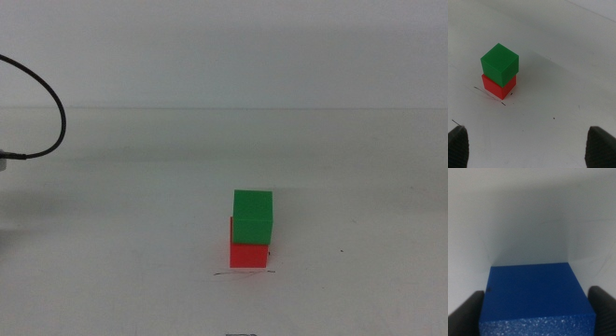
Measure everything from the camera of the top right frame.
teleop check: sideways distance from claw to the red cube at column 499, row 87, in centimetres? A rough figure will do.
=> Estimate: 4 centimetres to the left.
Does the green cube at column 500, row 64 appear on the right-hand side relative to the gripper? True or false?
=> false
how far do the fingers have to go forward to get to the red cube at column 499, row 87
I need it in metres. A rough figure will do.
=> 0.28 metres or so.
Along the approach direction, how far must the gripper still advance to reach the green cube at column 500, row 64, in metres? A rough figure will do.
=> 0.26 metres forward.
